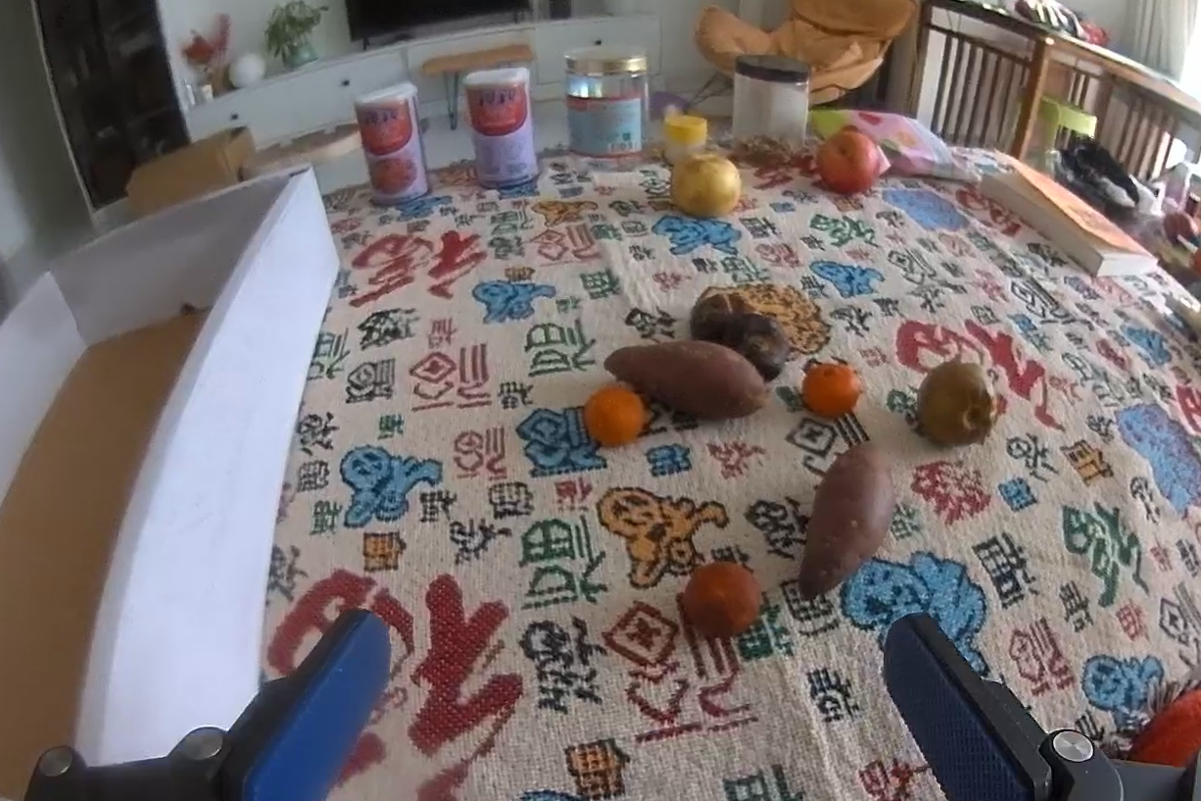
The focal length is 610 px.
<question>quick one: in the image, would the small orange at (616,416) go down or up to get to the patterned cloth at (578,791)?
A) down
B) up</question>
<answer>A)</answer>
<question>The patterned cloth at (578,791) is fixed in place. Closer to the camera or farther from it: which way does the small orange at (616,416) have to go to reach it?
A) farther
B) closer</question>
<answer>B)</answer>
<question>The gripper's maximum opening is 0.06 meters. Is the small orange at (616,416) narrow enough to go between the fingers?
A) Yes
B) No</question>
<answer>A)</answer>
